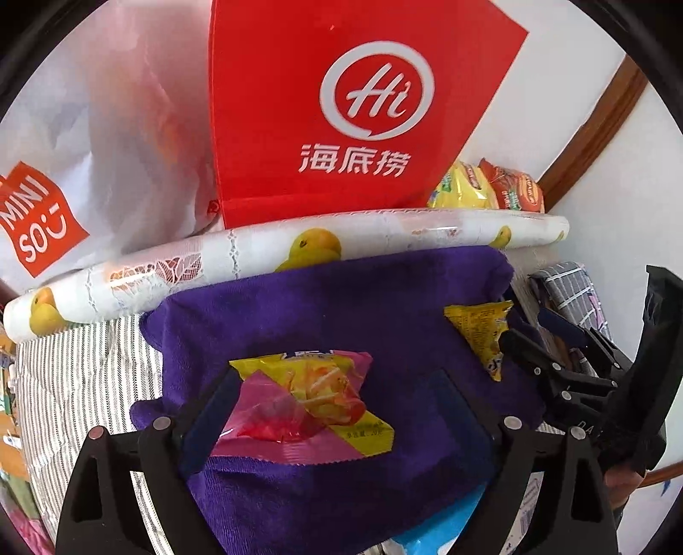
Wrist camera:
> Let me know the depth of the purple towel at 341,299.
22 cm
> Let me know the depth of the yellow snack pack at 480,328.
21 cm
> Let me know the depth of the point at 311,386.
13 cm
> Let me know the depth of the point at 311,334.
21 cm
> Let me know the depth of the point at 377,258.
22 cm
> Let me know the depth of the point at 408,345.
22 cm
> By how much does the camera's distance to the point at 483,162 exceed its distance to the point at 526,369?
24 cm
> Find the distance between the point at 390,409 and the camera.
19 cm
